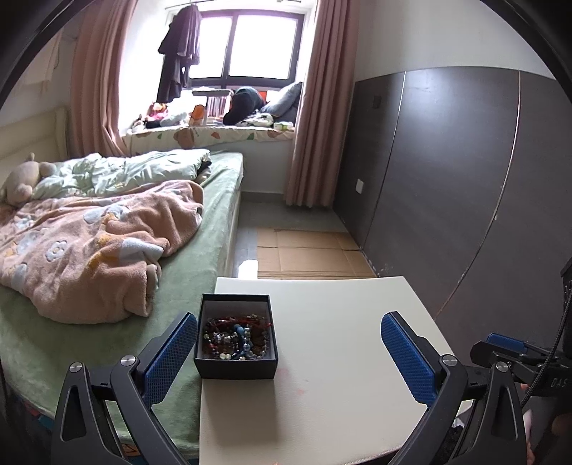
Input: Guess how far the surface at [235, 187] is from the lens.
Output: 101.9 cm or so.
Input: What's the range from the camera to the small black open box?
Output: Roughly 23.3 cm.
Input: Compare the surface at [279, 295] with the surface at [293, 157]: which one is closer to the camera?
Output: The surface at [279, 295] is nearer.
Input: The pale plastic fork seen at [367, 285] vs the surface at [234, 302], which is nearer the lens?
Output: I can't answer that: there isn't a pale plastic fork in the photo.
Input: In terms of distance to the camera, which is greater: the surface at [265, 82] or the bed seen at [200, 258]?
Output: It's the surface at [265, 82].
